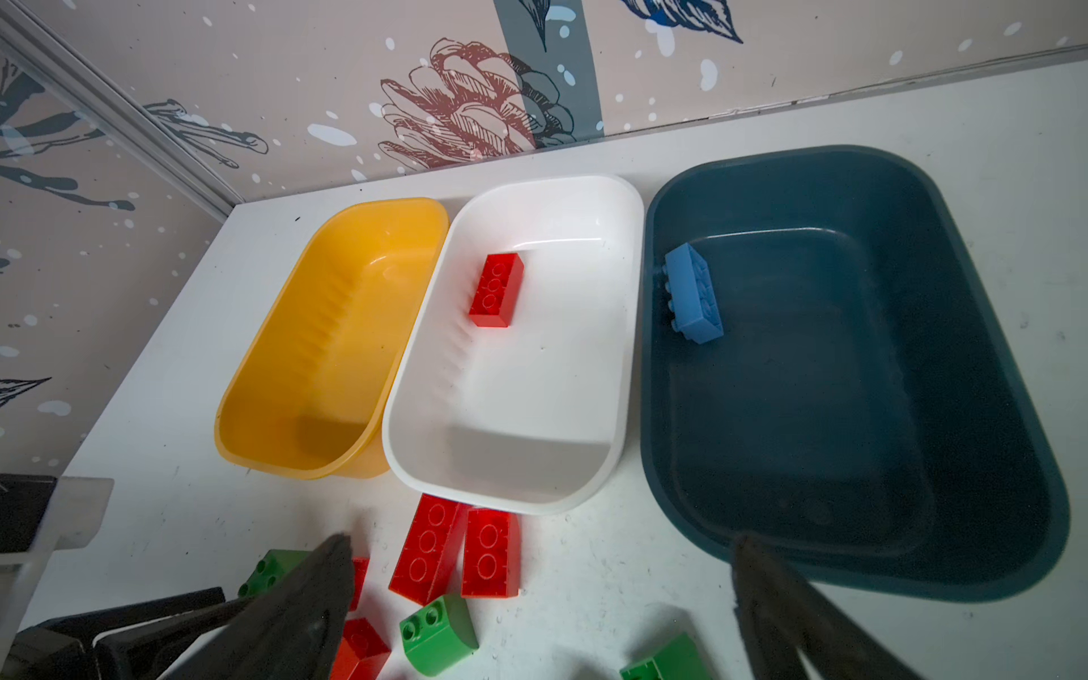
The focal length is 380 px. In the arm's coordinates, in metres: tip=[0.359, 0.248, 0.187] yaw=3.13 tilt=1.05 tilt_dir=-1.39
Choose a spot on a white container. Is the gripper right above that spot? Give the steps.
White container: pixel (504, 426)
Where the gripper would land: (628, 571)
Gap right in the picture ≈ -0.083 m
Gap up in the picture ≈ 0.093 m
Picture right, in the arm's axes = (cos(yaw), sin(yaw)) = (cos(3.13), sin(3.13)) = (-1.000, 0.012)
Picture up, in the arm's axes = (-sin(yaw), cos(yaw)) = (-0.012, -1.000)
Move = gap right × picture right + gap up × picture up = -0.083 × (-1.000, 0.012) + 0.093 × (-0.012, -1.000) = (0.082, -0.094) m
Goal = tip + move = (0.359, 0.248) + (0.082, -0.094) = (0.441, 0.154) m
Distance to move = √(0.082² + (-0.094)²) = 0.125 m
Lined up (within 0.02 m)? 0.125 ≥ 0.02, so no
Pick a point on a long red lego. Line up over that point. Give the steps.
Long red lego: pixel (493, 536)
Where the gripper would land: (628, 571)
Gap right in the picture ≈ -0.082 m
Gap up in the picture ≈ 0.019 m
Picture right, in the arm's axes = (cos(yaw), sin(yaw)) = (cos(3.13), sin(3.13)) = (-1.000, 0.012)
Picture up, in the arm's axes = (-sin(yaw), cos(yaw)) = (-0.012, -1.000)
Move = gap right × picture right + gap up × picture up = -0.082 × (-1.000, 0.012) + 0.019 × (-0.012, -1.000) = (0.082, -0.020) m
Goal = tip + move = (0.359, 0.248) + (0.082, -0.020) = (0.441, 0.228) m
Distance to move = √(0.082² + (-0.020)²) = 0.084 m
Lined up already (within 0.02 m)? 0.084 ≥ 0.02, so no
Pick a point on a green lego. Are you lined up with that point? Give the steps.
Green lego: pixel (436, 631)
Where the gripper would land: (628, 571)
Gap right in the picture ≈ -0.114 m
Gap up in the picture ≈ -0.028 m
Picture right, in the arm's axes = (cos(yaw), sin(yaw)) = (cos(3.13), sin(3.13)) = (-1.000, 0.012)
Picture up, in the arm's axes = (-sin(yaw), cos(yaw)) = (-0.012, -1.000)
Move = gap right × picture right + gap up × picture up = -0.114 × (-1.000, 0.012) + (-0.028) × (-0.012, -1.000) = (0.114, 0.027) m
Goal = tip + move = (0.359, 0.248) + (0.114, 0.027) = (0.473, 0.275) m
Distance to move = √(0.114² + 0.027²) = 0.117 m
Lined up (within 0.02 m)? 0.117 ≥ 0.02, so no
